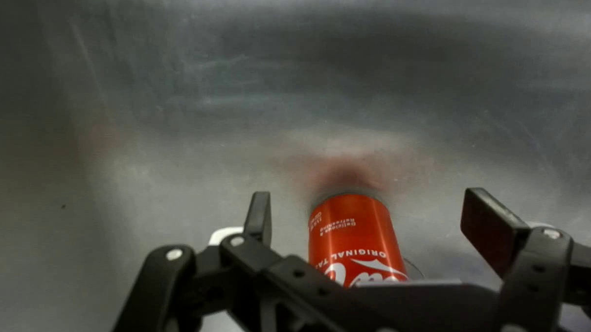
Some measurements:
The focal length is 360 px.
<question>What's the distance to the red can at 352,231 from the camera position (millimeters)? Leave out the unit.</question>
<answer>204</answer>
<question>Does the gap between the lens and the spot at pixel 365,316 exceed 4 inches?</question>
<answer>nope</answer>
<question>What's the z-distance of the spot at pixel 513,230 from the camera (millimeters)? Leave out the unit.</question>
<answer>120</answer>
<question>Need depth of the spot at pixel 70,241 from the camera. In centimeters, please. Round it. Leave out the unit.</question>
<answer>18</answer>
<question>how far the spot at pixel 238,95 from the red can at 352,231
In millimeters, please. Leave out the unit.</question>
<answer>100</answer>
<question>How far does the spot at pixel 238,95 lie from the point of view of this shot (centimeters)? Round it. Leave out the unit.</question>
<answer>20</answer>
